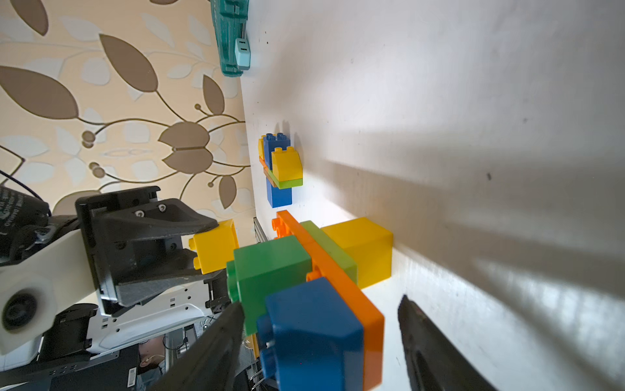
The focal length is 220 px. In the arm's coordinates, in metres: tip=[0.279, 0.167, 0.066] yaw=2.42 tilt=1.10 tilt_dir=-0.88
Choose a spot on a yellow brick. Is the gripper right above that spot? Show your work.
Yellow brick: at (365, 250)
Spot straight below the gripper: (415, 273)
Offset right in the picture ≈ -0.021 m
Offset up in the picture ≈ 0.007 m
Picture right, in the arm's axes = (cos(yaw), sin(yaw)) = (cos(2.42), sin(2.42)) = (-0.751, 0.661)
Picture up, in the arm's axes = (-sin(yaw), cos(yaw)) = (-0.661, -0.751)
Move = offset right × picture right + offset up × picture up = -0.021 × (-0.751, 0.661) + 0.007 × (-0.661, -0.751) = (0.011, -0.019) m
Goal = tip + move = (0.279, 0.167) + (0.011, -0.019) = (0.290, 0.148) m
Distance to move = √(0.011² + (-0.019)²) = 0.022 m
Lined up (within 0.02 m)? 0.022 ≥ 0.02, so no
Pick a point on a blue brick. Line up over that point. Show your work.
Blue brick: at (311, 328)
Spot straight below the gripper: (415, 273)
Offset right in the picture ≈ 0.014 m (measured in the arm's xy plane; from this camera angle, the point appears left of the landing spot)
Offset up in the picture ≈ 0.013 m (measured in the arm's xy plane; from this camera angle, the point appears below the landing spot)
Picture right, in the arm's axes = (cos(yaw), sin(yaw)) = (cos(2.42), sin(2.42)) = (-0.751, 0.661)
Picture up, in the arm's axes = (-sin(yaw), cos(yaw)) = (-0.661, -0.751)
Move = offset right × picture right + offset up × picture up = 0.014 × (-0.751, 0.661) + 0.013 × (-0.661, -0.751) = (-0.019, -0.001) m
Goal = tip + move = (0.279, 0.167) + (-0.019, -0.001) = (0.260, 0.166) m
Distance to move = √((-0.019)² + (-0.001)²) = 0.019 m
Already lined up (within 0.02 m)? 0.019 < 0.02, so yes
